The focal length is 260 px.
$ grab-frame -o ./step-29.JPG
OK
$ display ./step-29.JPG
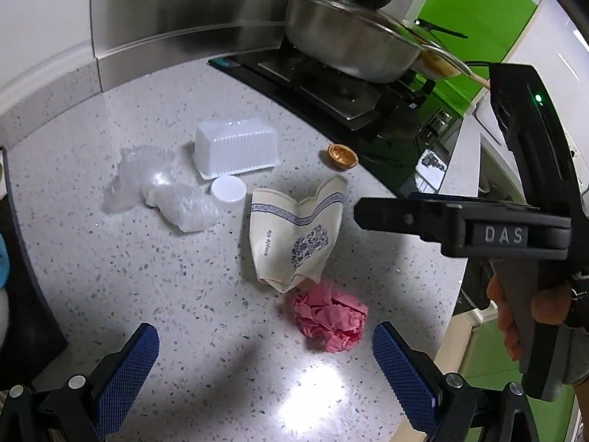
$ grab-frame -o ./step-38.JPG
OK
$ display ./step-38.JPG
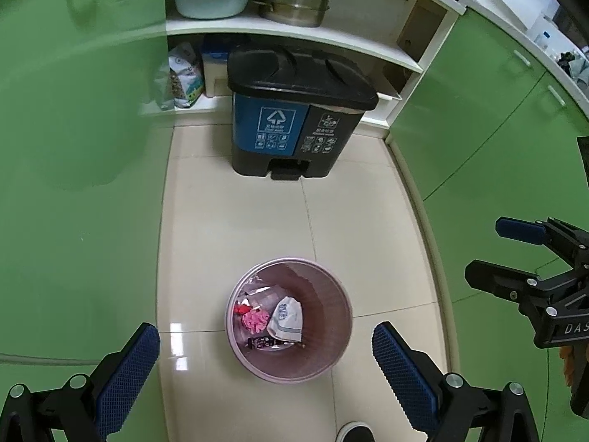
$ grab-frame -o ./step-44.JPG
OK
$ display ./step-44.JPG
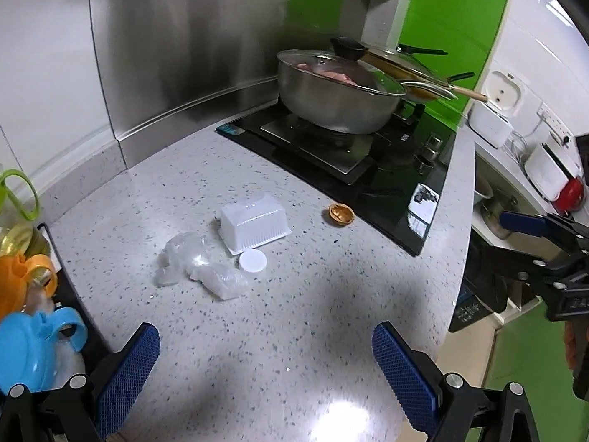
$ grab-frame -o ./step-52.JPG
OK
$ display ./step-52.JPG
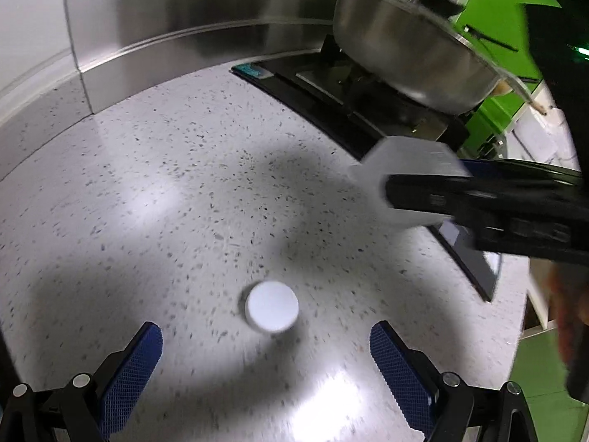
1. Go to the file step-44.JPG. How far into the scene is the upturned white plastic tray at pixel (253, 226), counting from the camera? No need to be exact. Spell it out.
Two hundred eighty-seven millimetres.
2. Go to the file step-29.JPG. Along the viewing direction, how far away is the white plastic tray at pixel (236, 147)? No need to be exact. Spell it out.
Two hundred twelve millimetres.
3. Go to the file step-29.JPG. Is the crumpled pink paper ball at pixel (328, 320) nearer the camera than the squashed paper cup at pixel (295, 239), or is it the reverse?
The crumpled pink paper ball.
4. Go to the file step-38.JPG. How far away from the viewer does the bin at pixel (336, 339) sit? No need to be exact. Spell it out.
Four hundred thirty-one millimetres.
